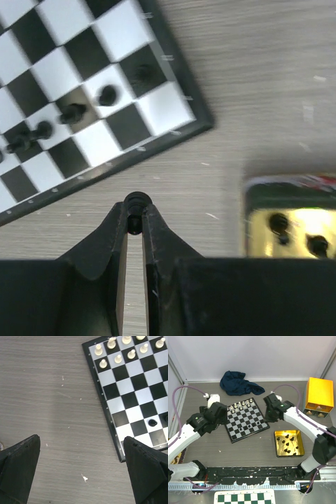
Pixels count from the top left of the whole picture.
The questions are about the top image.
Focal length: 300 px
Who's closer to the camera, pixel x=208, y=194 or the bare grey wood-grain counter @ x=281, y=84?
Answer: The bare grey wood-grain counter @ x=281, y=84 is nearer the lens.
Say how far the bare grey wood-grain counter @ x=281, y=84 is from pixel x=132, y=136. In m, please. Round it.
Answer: My estimate is 0.12 m.
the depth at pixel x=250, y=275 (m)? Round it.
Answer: Approximately 0.03 m.
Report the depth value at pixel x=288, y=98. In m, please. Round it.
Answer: Looks like 0.23 m.
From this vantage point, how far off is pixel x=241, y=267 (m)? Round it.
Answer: Pixel x=241, y=267 sits about 0.03 m away.
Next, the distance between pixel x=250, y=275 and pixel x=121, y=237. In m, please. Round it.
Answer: Around 0.07 m, point to point.
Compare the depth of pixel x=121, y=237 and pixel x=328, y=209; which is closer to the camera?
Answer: Looks like pixel x=121, y=237.
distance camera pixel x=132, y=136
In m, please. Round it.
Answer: That's 0.24 m.
